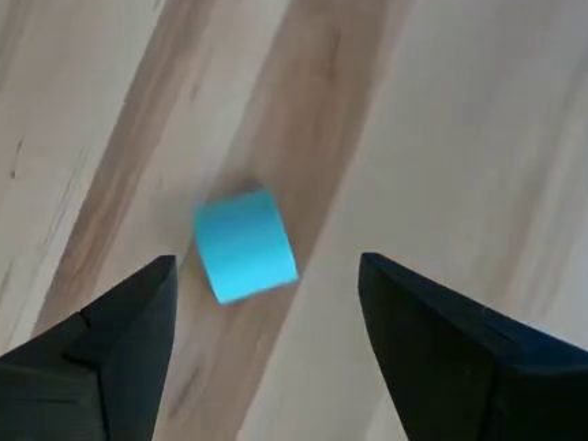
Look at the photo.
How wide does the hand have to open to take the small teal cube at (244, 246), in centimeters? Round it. 3 centimeters.
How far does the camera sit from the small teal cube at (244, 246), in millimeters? 153 millimeters.
